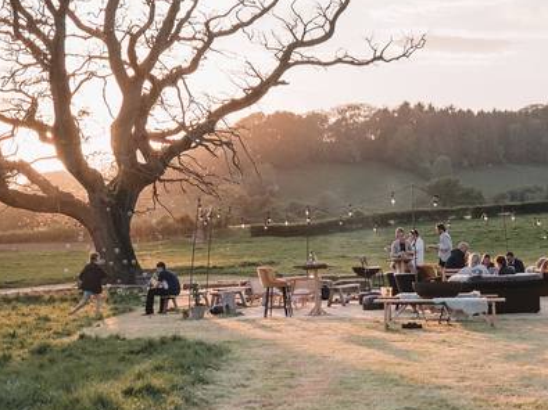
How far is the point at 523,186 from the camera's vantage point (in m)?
68.0

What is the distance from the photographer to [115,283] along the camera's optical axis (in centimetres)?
2388

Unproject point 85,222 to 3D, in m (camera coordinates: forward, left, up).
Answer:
(24.95, 5.05, -0.47)

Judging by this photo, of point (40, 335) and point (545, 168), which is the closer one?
point (40, 335)

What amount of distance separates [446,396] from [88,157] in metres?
18.1

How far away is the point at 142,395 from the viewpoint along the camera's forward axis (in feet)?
26.9

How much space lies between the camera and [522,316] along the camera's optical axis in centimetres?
1572

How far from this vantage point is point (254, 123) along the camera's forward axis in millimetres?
76408

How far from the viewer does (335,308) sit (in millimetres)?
18844

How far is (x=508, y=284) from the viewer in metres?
16.2

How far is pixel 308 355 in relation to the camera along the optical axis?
11.3 metres

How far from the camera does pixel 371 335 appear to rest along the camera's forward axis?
1330 cm

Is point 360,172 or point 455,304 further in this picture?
point 360,172

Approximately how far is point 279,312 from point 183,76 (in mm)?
9289

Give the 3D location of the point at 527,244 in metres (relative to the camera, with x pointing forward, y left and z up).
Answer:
(35.42, -10.29, -1.61)

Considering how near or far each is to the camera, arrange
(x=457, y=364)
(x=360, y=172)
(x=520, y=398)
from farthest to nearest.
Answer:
(x=360, y=172)
(x=457, y=364)
(x=520, y=398)

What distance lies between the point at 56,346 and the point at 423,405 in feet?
20.3

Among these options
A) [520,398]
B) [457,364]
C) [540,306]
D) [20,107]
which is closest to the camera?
[520,398]

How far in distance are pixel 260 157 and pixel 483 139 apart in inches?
757

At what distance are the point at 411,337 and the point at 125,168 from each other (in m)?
13.0

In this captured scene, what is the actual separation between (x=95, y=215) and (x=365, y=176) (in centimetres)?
4839

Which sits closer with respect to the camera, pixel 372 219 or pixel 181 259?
pixel 181 259

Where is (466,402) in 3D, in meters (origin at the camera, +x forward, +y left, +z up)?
(7.74, -1.70, -1.74)
